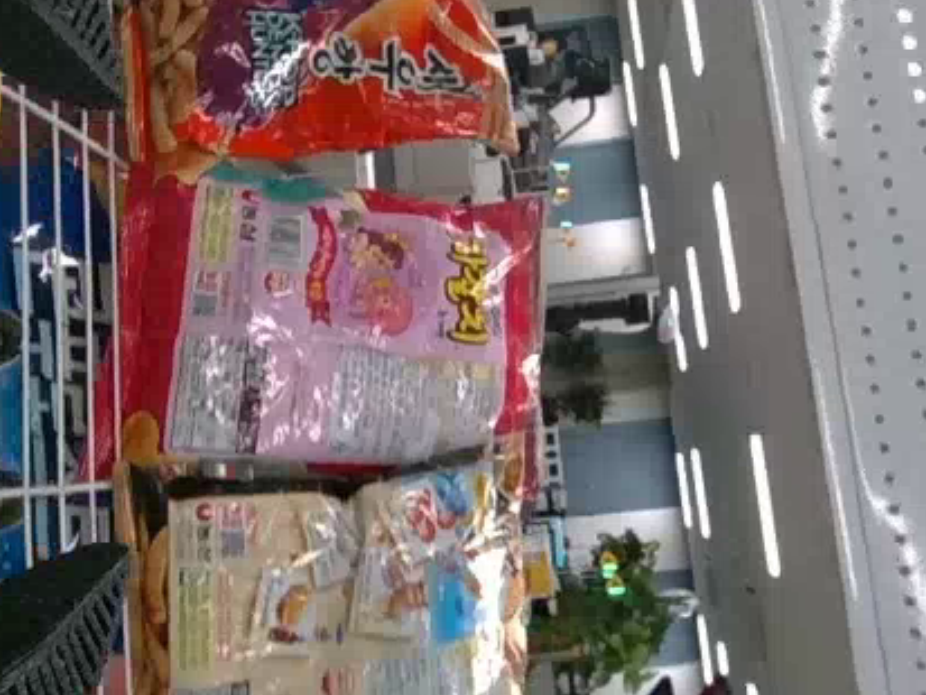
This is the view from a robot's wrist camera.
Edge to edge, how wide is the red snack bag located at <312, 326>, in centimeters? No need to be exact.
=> It's about 14 cm across.
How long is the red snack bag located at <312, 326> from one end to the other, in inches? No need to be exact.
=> Best guess, 9 in.
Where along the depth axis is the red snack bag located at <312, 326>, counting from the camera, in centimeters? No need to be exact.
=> Close to 44 cm.
